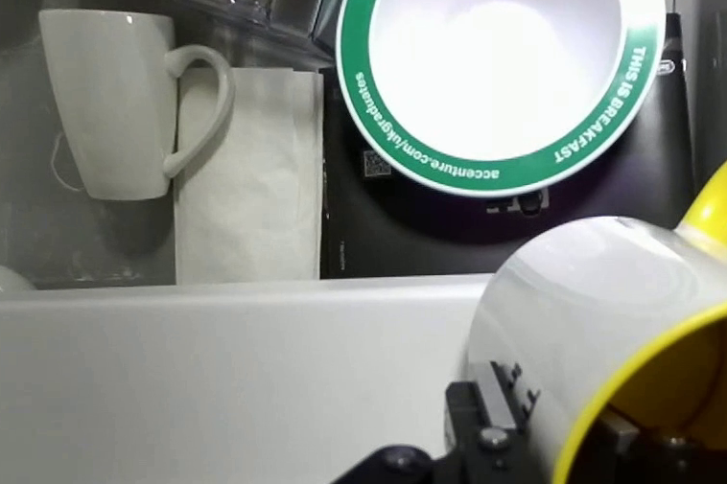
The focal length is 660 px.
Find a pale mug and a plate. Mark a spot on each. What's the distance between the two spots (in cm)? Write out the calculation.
Pale mug: pixel (106, 107), depth: about 36.8 cm
Plate: pixel (478, 169), depth: about 33.9 cm
Difference across the image: about 20.8 cm
Depth difference = 36.8 - 33.9 = 2.9 cm
Distance = sqrt(difference across the image^2 + depth difference^2) = sqrt(20.8^2 + 2.9^2) = 21.0 cm
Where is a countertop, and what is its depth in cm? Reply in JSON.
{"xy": [73, 472], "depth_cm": 26.2}
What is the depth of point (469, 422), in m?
0.137
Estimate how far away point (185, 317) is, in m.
0.241
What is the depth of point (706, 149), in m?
0.358
